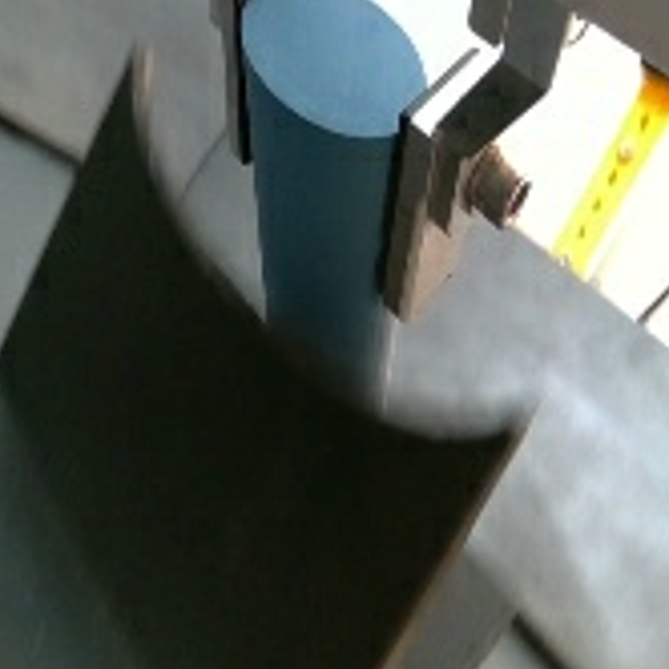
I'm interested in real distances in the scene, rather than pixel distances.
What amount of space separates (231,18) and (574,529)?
28.2 cm

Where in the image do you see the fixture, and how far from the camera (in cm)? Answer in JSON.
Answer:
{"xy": [195, 493], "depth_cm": 12.8}

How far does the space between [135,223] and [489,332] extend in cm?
30.3

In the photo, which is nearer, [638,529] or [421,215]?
[421,215]

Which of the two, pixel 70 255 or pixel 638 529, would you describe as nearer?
pixel 70 255

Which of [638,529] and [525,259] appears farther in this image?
[525,259]

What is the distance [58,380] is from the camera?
0.15 m

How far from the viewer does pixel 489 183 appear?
0.360 feet

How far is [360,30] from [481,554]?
0.25m

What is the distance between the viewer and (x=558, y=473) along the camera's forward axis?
0.35 m

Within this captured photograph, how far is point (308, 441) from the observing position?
0.12m

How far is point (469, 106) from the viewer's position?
10.7 cm

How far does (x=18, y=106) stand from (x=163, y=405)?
0.28 m

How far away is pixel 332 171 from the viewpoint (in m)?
0.11

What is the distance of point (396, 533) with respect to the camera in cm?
10.7

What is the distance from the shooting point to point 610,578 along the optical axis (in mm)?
321

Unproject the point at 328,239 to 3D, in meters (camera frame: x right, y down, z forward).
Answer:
(-0.001, -0.014, 0.125)

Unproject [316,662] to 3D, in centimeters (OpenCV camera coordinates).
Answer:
(-0.3, 4.3, 11.1)
